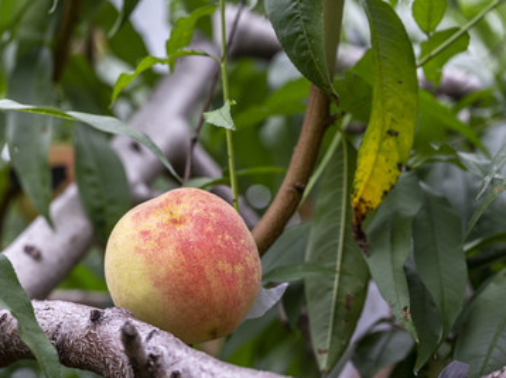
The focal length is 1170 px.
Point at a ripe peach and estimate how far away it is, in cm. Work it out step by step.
Location: (184, 264)
Endpoints: (118, 223), (250, 306)
Size in the image = √((250 − 118)² + (306 − 223)²) = 156 px
Actual size ≈ 6.9 cm
Depth = focal length × actual size / size in the image = 1170 × 6.9 / 156 = 51.8 cm
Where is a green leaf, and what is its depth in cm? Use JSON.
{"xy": [74, 116], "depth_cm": 52.2}
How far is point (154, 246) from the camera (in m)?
0.509
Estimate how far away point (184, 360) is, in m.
0.436
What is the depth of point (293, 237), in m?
0.666
